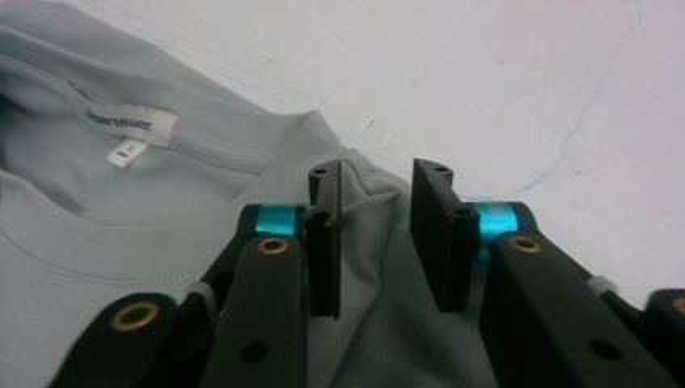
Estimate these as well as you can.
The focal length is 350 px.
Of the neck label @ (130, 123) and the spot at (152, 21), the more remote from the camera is the spot at (152, 21).
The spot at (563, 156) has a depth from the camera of 5.5 in.
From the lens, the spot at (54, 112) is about 6.9 in away.
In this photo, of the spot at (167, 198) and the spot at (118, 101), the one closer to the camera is the spot at (167, 198).
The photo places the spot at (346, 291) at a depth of 4.0 in.
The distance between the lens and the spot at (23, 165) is 6.4 in.
